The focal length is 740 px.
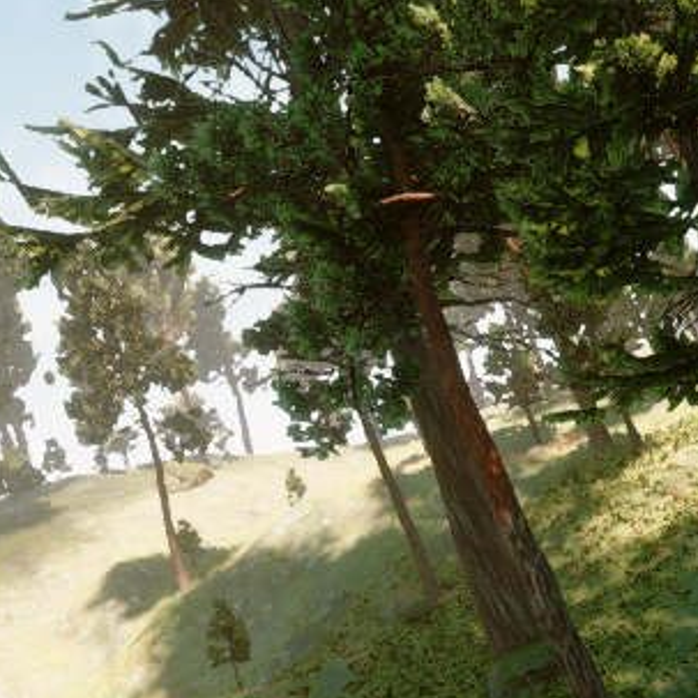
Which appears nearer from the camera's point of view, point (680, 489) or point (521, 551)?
point (521, 551)

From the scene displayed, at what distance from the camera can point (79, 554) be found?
206 ft

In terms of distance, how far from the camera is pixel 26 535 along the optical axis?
6786 cm

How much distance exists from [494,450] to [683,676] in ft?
30.1

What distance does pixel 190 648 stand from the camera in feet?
143

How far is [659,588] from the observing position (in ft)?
75.6

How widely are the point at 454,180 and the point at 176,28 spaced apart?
71.3 feet

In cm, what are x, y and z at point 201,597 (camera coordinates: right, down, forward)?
(-892, 1581, 4751)

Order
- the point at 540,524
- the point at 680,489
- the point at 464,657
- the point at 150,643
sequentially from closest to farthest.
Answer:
the point at 464,657
the point at 680,489
the point at 540,524
the point at 150,643

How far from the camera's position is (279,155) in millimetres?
18086

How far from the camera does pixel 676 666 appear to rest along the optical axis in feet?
62.5

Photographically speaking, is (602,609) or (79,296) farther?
(79,296)

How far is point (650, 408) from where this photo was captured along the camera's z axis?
4159 centimetres

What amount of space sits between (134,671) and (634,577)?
30519mm

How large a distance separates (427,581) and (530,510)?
7071 millimetres

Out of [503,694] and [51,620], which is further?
[51,620]

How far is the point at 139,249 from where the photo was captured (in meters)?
29.2

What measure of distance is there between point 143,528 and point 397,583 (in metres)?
36.6

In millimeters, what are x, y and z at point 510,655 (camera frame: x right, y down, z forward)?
(5221, 9833, 22553)

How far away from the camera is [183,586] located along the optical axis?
164 ft

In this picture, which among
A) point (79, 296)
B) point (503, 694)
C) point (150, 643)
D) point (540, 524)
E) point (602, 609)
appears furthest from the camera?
point (79, 296)

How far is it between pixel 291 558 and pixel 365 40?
3712 centimetres

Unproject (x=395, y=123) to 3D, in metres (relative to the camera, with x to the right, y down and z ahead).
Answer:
(1.28, -5.56, 18.67)
